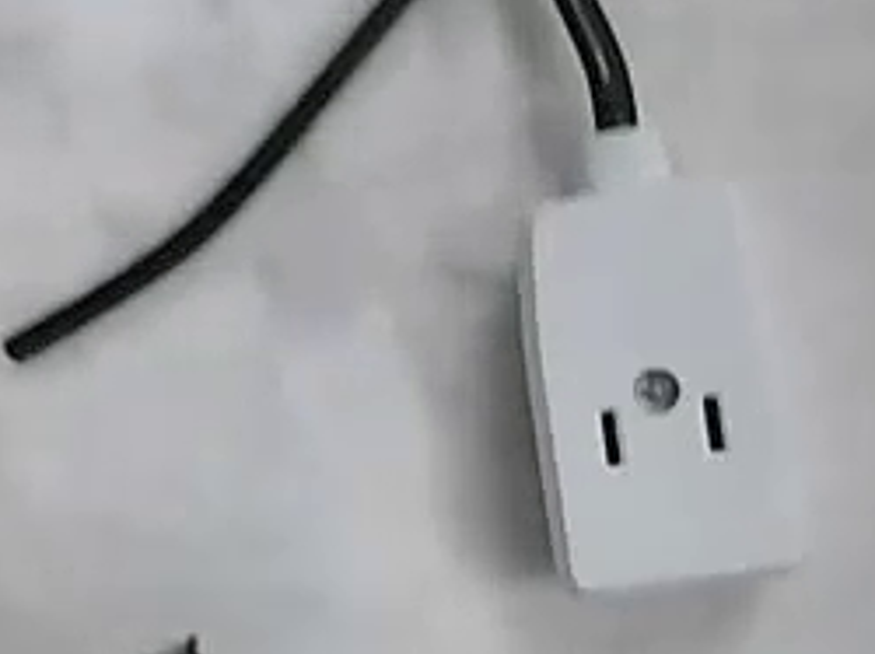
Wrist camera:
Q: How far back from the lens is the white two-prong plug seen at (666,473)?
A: 7.3 inches
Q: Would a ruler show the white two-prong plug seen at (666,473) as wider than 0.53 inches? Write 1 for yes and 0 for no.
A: 1
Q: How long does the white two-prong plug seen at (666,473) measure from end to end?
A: 2.1 inches
